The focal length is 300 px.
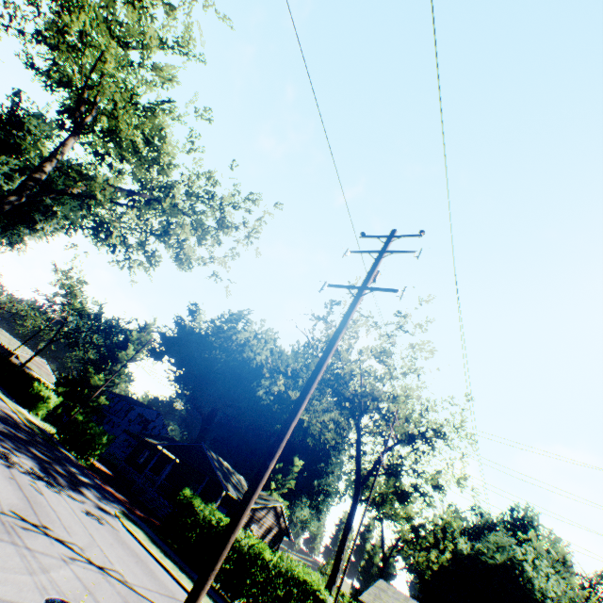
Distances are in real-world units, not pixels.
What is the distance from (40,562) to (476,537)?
3271 inches

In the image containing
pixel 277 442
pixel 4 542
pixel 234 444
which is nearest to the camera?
pixel 277 442

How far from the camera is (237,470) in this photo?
180 feet

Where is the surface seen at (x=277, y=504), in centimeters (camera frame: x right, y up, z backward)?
(-268, -2262, -3359)

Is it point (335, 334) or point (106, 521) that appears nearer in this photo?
point (335, 334)

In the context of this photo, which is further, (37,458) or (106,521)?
(37,458)

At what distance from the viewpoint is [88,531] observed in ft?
40.9

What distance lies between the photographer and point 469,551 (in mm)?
48125

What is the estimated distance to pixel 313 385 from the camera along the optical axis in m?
6.42

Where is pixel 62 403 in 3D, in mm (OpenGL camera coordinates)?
(-31762, -13594, -40094)

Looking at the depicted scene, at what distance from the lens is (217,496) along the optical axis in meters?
32.2

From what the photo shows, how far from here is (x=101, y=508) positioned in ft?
55.9

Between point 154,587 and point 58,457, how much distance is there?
1632 cm

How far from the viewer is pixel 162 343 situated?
65.2 m

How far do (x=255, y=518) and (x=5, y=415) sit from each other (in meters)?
24.5

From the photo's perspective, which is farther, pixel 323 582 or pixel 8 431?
pixel 323 582

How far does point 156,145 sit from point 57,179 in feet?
103

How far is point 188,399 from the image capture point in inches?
2101

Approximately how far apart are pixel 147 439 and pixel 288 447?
24.8 metres

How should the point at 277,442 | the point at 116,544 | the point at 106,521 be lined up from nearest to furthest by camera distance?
the point at 277,442 < the point at 116,544 < the point at 106,521

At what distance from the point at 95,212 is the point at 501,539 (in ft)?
208

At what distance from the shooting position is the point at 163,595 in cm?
1144

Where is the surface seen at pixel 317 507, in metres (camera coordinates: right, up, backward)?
(3.31, -41.37, -60.59)
